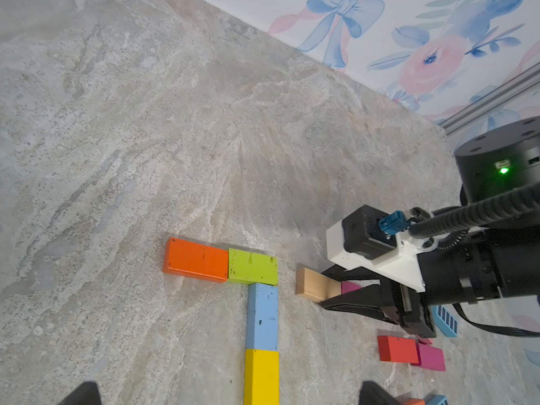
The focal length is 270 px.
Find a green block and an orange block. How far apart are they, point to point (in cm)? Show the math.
Green block: at (250, 267), depth: about 27.8 cm
Orange block: at (194, 260), depth: about 25.2 cm
Difference across the image: about 5.5 cm
Depth difference = 27.8 - 25.2 = 2.6 cm
Distance = sqrt(difference across the image^2 + depth difference^2) = sqrt(5.5^2 + 2.6^2) = 6.1 cm
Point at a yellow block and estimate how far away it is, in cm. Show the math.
Pixel: (261, 362)
Opposite edges: (244, 388), (279, 389)
Apparent span = sqrt((279 - 244)^2 + (389 - 388)^2) = 35 px
Physical span: about 3.3 cm
Depth = focal length * physical span / apparent span = 270 * 3.3 / 35 = 25.5 cm
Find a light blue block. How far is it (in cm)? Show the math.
Pixel: (264, 294)
Opposite edges: (247, 317), (278, 317)
Apparent span = 278 - 247 = 31 px
Physical span: about 3.1 cm
Depth = focal length * physical span / apparent span = 270 * 3.1 / 31 = 27.0 cm
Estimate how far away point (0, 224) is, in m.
0.204
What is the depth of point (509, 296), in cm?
21.7
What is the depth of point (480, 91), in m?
0.665
